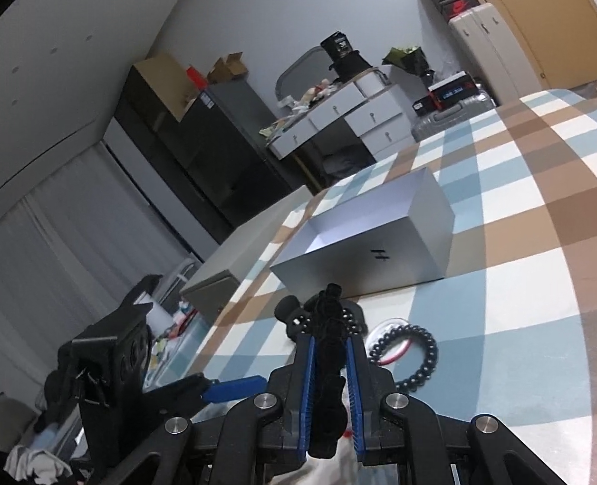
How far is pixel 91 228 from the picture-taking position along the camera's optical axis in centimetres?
283.6

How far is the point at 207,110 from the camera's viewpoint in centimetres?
207.0

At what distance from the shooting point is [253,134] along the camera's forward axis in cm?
214.8

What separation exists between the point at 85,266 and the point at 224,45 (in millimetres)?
2692

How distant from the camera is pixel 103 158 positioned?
303.3 centimetres

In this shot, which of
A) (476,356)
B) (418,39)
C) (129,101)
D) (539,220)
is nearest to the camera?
(476,356)

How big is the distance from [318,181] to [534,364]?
226.7 centimetres

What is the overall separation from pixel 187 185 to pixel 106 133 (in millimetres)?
1478

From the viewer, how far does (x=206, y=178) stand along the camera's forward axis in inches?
102.58

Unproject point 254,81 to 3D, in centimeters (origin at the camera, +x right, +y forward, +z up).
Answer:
(-42.2, 229.3, 141.7)

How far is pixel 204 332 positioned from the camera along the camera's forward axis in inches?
39.59

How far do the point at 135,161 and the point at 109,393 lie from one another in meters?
3.495

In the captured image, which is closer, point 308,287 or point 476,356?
point 476,356

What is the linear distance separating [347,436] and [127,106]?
3360 mm

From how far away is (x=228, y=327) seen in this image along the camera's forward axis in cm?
46.5

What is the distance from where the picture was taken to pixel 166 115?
91.32 inches

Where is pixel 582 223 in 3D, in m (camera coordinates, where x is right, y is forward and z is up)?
(0.210, 0.142, 0.021)

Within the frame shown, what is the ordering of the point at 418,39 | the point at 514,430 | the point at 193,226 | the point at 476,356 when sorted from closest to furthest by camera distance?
the point at 514,430 < the point at 476,356 < the point at 418,39 < the point at 193,226

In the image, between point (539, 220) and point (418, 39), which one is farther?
point (418, 39)

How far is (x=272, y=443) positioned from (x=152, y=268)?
360.4 cm

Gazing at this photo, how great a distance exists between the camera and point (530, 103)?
1.223 feet

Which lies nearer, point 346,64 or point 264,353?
point 264,353

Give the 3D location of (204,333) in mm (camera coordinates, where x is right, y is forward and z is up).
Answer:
(-352, 1001, -324)
